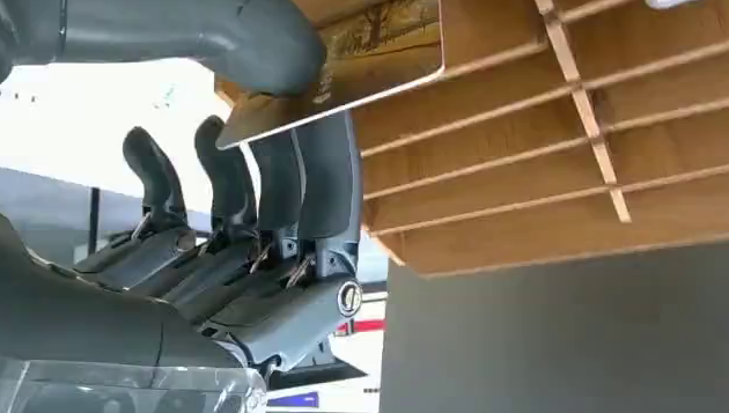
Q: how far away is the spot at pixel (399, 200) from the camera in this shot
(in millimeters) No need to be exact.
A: 223
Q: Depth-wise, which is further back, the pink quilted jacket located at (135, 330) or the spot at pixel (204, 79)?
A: not found
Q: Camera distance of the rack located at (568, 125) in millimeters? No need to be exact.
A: 173
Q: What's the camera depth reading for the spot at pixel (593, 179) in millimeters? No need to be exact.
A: 186
